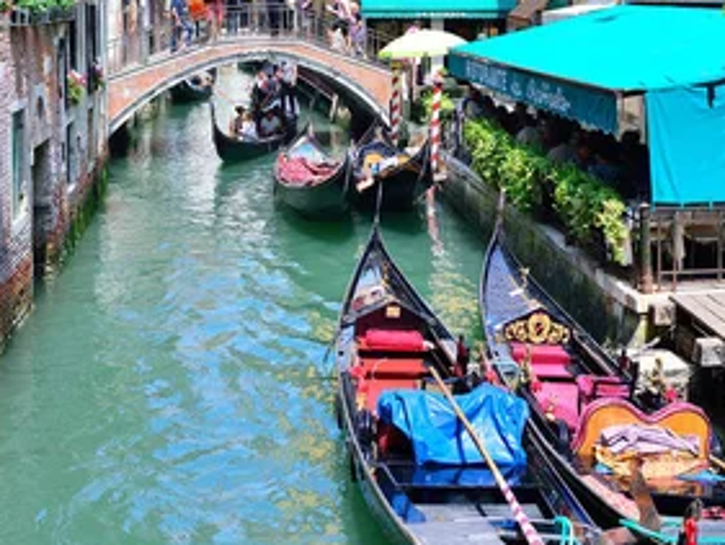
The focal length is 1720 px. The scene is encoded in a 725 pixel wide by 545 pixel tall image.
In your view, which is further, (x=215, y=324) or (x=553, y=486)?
(x=215, y=324)

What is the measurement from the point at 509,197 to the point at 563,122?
173 centimetres

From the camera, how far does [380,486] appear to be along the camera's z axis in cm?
806

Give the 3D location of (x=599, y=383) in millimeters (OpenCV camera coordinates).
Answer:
(1290, 604, 9295)

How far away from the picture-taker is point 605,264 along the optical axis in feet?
39.7

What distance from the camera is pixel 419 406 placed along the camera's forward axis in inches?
337

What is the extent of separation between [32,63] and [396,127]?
9.84 m

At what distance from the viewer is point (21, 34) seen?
13895mm

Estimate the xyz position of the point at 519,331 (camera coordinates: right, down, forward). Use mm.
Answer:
(947, 357, 10312)

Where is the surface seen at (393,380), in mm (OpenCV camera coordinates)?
(185, 643, 10212)

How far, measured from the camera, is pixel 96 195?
20703 mm

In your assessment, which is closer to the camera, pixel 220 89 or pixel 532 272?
pixel 532 272

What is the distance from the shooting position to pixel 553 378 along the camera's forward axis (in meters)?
9.83

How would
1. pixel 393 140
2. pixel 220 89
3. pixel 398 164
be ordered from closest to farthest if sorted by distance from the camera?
pixel 398 164
pixel 393 140
pixel 220 89

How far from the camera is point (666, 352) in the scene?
10.5 meters

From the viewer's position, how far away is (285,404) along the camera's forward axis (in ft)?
37.9

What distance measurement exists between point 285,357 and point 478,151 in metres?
4.17

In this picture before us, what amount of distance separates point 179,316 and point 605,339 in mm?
4205

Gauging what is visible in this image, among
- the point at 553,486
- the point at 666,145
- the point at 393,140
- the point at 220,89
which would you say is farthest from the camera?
the point at 220,89

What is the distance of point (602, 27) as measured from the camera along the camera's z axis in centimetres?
1553

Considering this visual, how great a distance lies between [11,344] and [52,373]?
27.6 inches

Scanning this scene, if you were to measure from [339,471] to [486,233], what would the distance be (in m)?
8.02

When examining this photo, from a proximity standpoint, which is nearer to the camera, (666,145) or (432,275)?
(666,145)
